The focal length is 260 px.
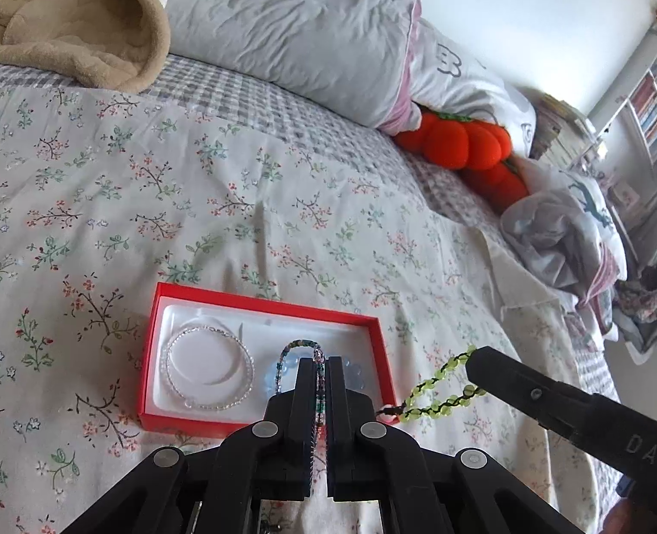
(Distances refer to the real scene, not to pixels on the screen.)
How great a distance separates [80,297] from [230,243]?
0.548 ft

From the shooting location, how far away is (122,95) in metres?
0.308

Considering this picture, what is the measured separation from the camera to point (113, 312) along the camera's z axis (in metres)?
0.208

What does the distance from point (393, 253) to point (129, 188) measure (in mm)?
383

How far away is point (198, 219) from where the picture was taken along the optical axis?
0.336 metres

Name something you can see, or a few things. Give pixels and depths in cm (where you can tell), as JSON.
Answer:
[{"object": "floral bedspread", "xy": [281, 232], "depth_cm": 37.6}, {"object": "thin multicolour seed-bead bracelet", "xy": [303, 346]}, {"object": "clear crystal bangle", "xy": [206, 380]}, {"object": "open red jewelry box", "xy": [153, 335], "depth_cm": 18.0}, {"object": "grey pillow", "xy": [290, 47], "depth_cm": 54.1}]

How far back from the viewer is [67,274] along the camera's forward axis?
199mm

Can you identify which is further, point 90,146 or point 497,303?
point 497,303

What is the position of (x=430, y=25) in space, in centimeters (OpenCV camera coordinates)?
(31.5, -74.9, 72.0)

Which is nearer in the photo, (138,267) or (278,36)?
(138,267)

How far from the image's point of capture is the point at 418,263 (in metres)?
0.493

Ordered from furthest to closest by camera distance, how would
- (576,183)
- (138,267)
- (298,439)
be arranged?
(576,183), (138,267), (298,439)

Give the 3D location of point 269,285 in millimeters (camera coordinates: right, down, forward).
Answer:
(-57, 17, 303)

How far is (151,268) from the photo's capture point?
0.251 m

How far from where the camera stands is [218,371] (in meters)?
0.199

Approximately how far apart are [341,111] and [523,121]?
691mm

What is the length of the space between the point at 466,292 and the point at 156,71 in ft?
2.031

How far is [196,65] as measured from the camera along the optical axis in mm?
527
